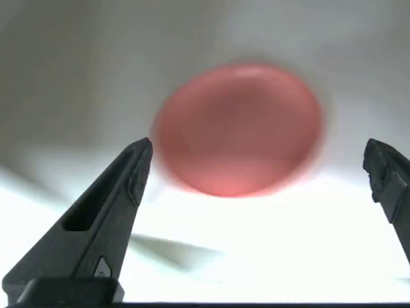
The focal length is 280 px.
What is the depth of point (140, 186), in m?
0.109
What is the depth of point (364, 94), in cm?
27.5
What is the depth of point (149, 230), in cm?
25.7
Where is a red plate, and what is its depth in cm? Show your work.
Pixel: (238, 128)
Opposite edges: (152, 131), (322, 131)
Apparent size = 322 - 152 = 170 px
Physical size ~ 17.7 cm
Depth = focal length * physical size / apparent size = 280 * 17.7 / 170 = 29.2 cm
